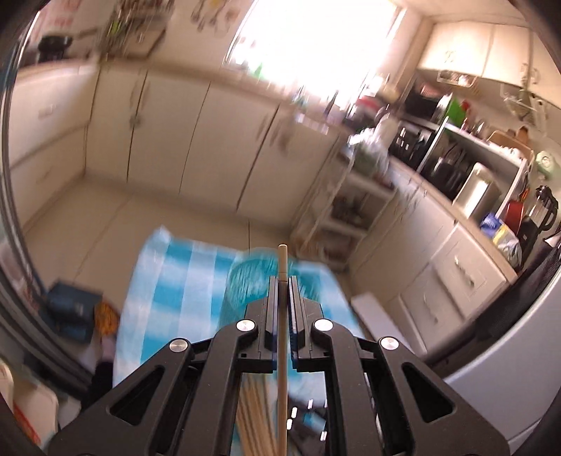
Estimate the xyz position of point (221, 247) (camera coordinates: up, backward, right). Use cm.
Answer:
(-10.4, -112.5, -31.0)

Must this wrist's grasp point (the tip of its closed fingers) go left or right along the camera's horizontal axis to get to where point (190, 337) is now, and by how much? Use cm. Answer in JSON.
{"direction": "left", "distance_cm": 14.6}

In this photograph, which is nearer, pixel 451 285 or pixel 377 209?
pixel 451 285

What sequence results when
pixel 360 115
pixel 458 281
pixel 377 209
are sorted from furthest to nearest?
pixel 360 115 > pixel 377 209 > pixel 458 281

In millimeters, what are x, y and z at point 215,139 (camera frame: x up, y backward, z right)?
(465, -1027, -333)

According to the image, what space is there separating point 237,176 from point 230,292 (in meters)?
1.013

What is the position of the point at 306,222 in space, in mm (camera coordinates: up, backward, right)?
(29, -1226, 156)

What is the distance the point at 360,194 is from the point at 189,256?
1.125 m

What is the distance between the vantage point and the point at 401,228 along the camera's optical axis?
0.995m

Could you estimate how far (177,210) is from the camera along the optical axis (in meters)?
1.190

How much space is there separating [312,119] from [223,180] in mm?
590

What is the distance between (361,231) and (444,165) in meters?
0.674

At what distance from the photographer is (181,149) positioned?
1.029m

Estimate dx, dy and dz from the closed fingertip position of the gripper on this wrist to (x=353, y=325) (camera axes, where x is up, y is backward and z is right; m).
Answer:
(-0.202, -0.332, 0.180)

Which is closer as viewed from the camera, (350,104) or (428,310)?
(428,310)

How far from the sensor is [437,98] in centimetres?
102.2

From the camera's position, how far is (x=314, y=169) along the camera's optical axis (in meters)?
1.192

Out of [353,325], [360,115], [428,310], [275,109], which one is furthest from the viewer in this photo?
[360,115]

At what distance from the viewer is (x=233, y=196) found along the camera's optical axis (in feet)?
4.083

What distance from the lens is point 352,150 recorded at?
37.91 inches

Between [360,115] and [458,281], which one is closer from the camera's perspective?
[458,281]

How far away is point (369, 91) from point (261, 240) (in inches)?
52.28

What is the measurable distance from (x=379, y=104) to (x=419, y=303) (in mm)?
1237

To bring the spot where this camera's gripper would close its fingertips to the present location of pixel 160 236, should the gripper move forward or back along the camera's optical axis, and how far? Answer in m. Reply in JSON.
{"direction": "forward", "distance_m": 0.300}

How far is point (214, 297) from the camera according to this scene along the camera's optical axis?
39.0cm

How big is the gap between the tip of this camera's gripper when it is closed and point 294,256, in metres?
1.166

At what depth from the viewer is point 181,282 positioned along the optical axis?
379 millimetres
